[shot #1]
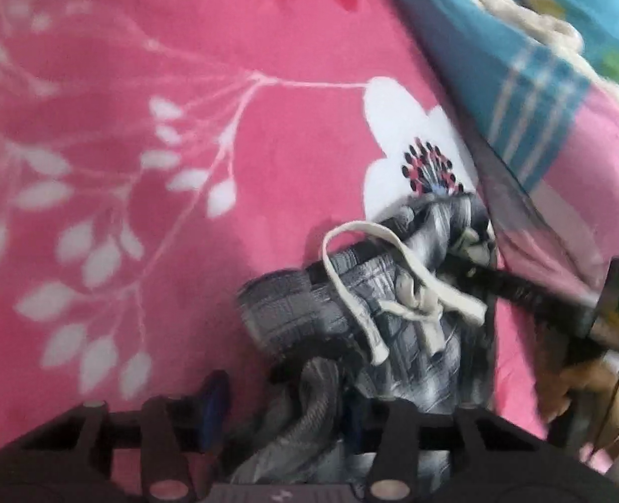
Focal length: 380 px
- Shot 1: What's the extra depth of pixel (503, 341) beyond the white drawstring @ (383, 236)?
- roughly 17.5 cm
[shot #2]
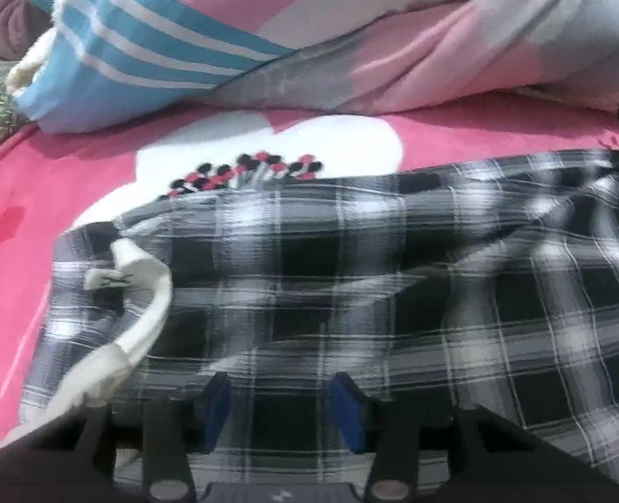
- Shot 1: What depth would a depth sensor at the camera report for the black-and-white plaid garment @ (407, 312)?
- roughly 22.2 cm
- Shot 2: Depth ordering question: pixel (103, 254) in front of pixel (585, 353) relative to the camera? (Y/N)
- N
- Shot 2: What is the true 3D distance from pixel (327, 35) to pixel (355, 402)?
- roughly 23.4 cm
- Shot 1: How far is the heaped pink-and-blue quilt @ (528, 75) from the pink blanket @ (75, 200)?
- roughly 38.0 cm
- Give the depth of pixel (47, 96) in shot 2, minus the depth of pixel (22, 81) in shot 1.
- 14.1 cm
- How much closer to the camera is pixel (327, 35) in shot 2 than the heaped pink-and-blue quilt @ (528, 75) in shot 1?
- 6.1 cm
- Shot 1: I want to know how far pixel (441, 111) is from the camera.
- roughly 37.6 cm
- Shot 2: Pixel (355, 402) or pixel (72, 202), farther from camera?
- pixel (72, 202)
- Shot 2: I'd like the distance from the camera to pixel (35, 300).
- roughly 20.6 cm
